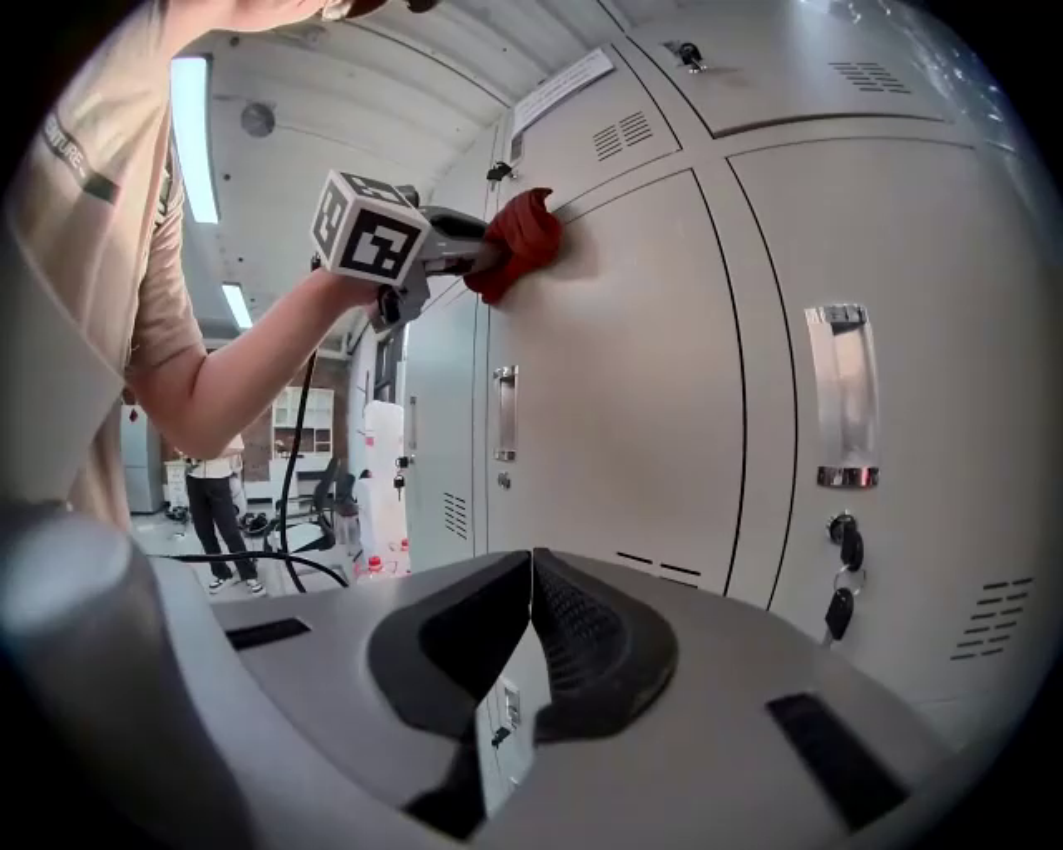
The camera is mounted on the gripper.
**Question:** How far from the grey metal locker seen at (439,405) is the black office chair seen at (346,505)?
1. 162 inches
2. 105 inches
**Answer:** 2

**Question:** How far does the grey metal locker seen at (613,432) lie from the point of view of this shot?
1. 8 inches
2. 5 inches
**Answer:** 1

